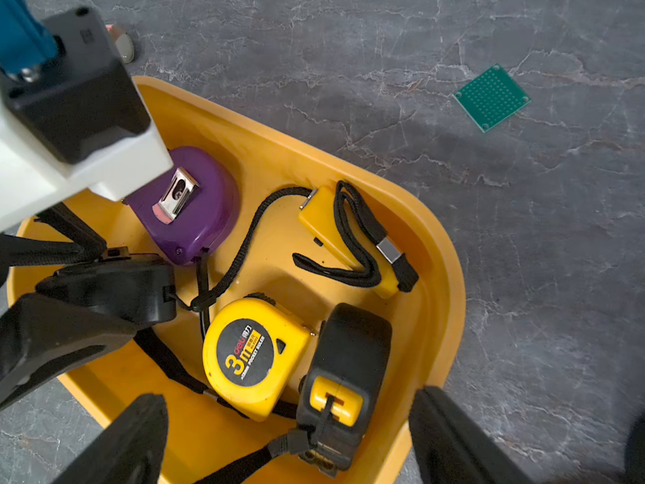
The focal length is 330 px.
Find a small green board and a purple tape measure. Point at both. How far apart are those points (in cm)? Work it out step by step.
Small green board: at (491, 97), depth ≈ 20.1 cm
Purple tape measure: at (188, 207), depth ≈ 22.2 cm
Gap in the image plane ≈ 19.8 cm
Depth gap = 22.2 - 20.1 = 2.1 cm
Distance = sqrt(gap in the image plane^2 + depth gap^2) = sqrt(19.8^2 + 2.1^2) = 19.9 cm
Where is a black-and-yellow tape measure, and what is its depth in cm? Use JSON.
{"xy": [343, 378], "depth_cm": 14.5}
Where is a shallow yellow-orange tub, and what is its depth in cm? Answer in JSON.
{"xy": [447, 259], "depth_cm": 13.8}
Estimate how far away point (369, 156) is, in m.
0.220
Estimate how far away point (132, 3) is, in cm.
31.4
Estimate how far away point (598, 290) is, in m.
0.171
